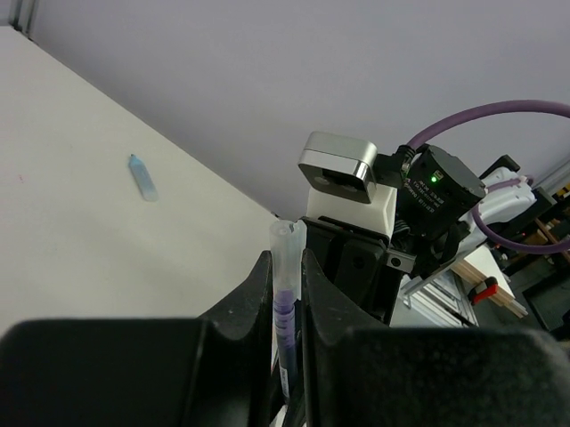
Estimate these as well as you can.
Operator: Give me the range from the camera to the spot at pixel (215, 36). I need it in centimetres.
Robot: 65.5 centimetres
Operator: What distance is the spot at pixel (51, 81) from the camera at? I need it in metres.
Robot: 0.613 metres
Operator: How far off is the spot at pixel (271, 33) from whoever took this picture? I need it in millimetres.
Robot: 636 millimetres
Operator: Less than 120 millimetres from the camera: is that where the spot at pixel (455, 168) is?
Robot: No
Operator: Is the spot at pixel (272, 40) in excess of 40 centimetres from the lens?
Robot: Yes
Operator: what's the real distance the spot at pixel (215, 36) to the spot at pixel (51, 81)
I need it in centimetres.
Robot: 30.3 centimetres
